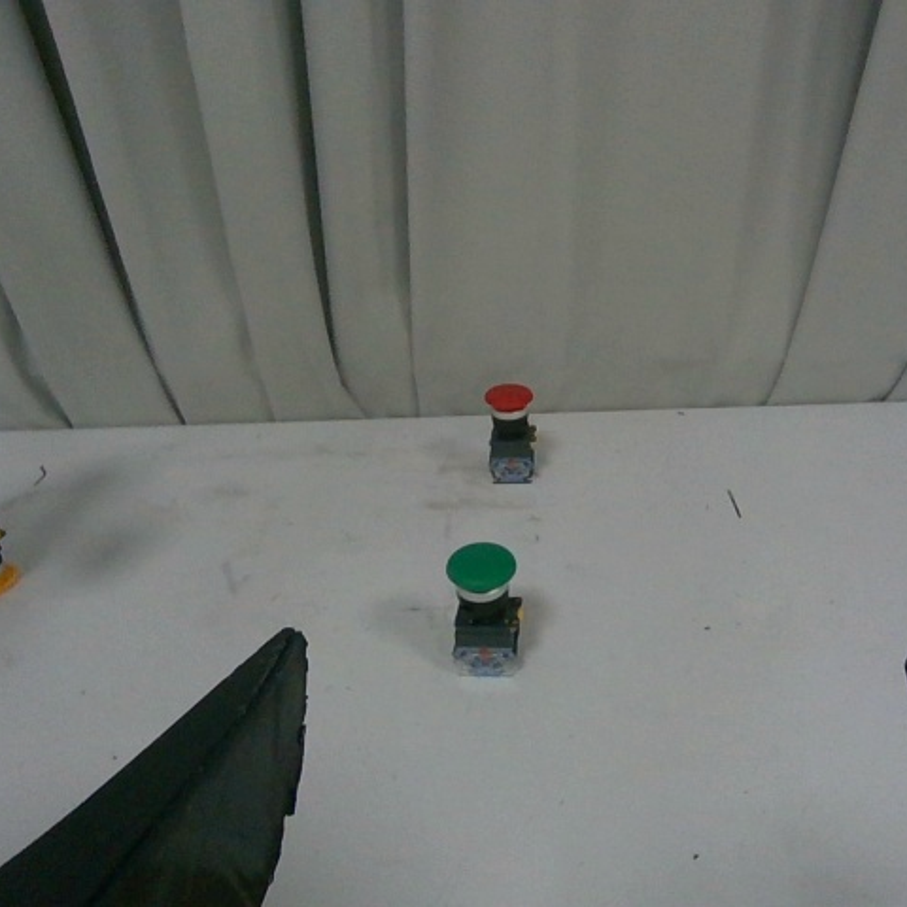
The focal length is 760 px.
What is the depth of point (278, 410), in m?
0.700
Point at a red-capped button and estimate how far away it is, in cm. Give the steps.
Pixel: (509, 397)
Edges: (484, 398), (531, 398)
Apparent size = 531 - 484 = 47 px
True size ~ 3.6 cm
Depth = focal length * true size / apparent size = 760 * 3.6 / 47 = 58.2 cm
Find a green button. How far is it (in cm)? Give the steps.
Pixel: (479, 567)
Edges: (446, 567), (514, 567)
Apparent size = 514 - 446 = 68 px
True size ~ 3.6 cm
Depth = focal length * true size / apparent size = 760 * 3.6 / 68 = 40.2 cm
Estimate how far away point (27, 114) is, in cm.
54.4
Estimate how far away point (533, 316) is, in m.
0.643
